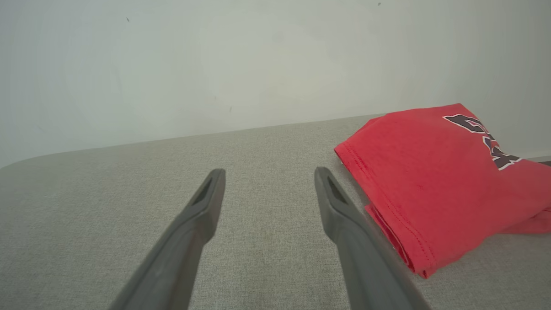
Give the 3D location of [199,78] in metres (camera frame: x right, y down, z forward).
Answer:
(-0.200, -0.199, 0.596)

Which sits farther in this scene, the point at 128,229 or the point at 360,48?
the point at 360,48

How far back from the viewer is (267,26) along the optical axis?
539mm

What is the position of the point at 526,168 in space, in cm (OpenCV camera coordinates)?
(27.0, 1.4, 22.4)

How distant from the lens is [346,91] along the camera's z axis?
0.61 metres

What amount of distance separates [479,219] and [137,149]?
1.747 ft

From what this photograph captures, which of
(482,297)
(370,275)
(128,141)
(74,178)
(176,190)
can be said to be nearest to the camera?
(370,275)

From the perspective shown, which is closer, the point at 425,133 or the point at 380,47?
the point at 425,133

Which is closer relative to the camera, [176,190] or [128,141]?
[176,190]

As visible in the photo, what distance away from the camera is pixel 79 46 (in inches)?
21.85

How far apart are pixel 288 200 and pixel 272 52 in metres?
0.43

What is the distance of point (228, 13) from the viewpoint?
1.724 feet

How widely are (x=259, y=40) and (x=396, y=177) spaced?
46.8 cm

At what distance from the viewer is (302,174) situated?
0.31 metres

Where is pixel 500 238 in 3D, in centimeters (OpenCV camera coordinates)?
(21.3, 7.8, 19.5)

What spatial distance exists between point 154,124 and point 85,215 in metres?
0.42

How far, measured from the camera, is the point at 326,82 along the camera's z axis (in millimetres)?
598

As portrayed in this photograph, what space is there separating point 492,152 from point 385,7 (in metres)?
0.43

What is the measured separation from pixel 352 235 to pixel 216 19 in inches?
23.34

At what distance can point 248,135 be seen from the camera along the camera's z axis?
0.45 m

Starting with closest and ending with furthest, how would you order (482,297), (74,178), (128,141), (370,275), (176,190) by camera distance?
(370,275) → (482,297) → (176,190) → (74,178) → (128,141)

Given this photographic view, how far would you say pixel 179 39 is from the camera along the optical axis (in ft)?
1.81

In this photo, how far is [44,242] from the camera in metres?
0.25
